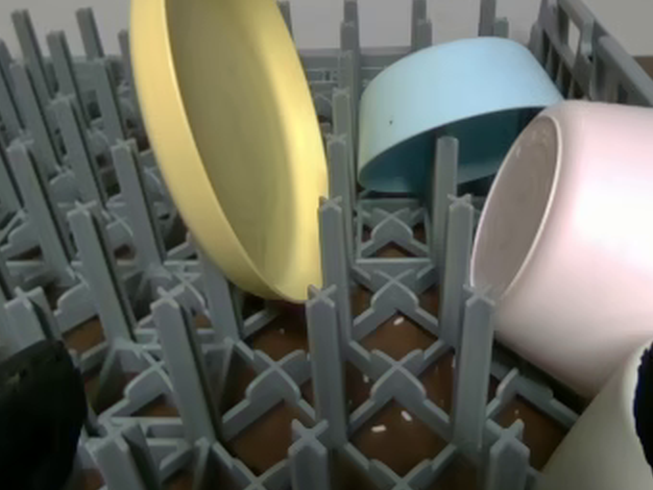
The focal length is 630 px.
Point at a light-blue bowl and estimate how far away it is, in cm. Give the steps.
Location: (463, 89)
Opposite edges: (359, 132), (555, 91)
Size in pixels = sqrt((555 - 359)^2 + (132 - 91)^2) = 200 px
Actual size: about 10.1 cm
Distance = focal length * actual size / size in pixels = 630 * 10.1 / 200 = 31.8 cm
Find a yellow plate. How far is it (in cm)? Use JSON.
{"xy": [227, 112], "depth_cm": 31.7}
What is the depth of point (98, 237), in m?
0.273
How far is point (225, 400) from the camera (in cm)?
27.9
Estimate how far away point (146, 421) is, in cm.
26.3
